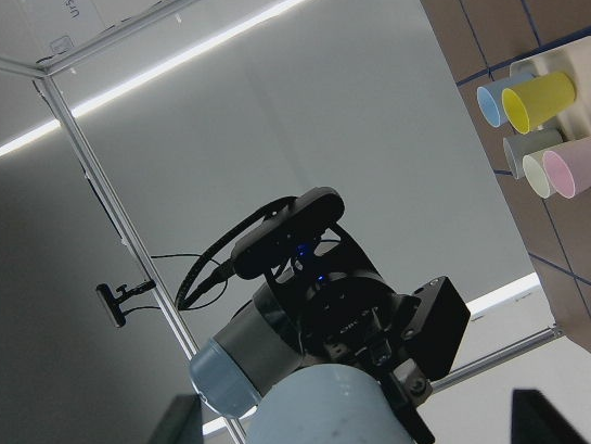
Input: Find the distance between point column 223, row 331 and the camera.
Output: The depth is 46.5 cm.
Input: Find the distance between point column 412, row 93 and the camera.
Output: The depth is 240.2 cm.
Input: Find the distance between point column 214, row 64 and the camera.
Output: The depth is 244.2 cm.
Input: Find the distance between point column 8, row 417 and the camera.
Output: The depth is 274.9 cm.
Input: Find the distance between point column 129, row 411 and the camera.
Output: The depth is 269.6 cm.
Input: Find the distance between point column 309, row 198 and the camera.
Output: The depth is 33.4 cm.
